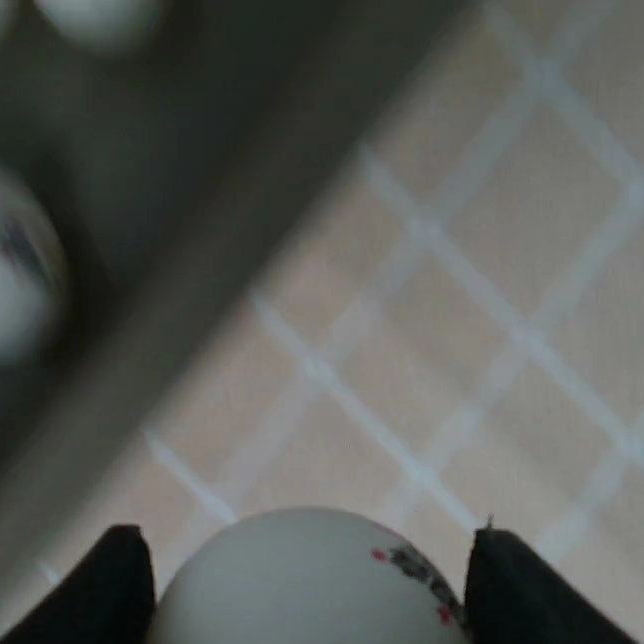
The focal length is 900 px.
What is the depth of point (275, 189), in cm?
15.8
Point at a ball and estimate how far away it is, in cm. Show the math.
Location: (311, 628)
Edge pixels: (155, 614), (463, 614)
Size in the image = 463 - 155 = 308 px
True size ≈ 3.2 cm
Distance from the camera = focal length * true size / size in the image = 900 * 3.2 / 308 = 9.4 cm
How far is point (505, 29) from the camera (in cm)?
23.6
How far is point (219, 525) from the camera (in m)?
0.258
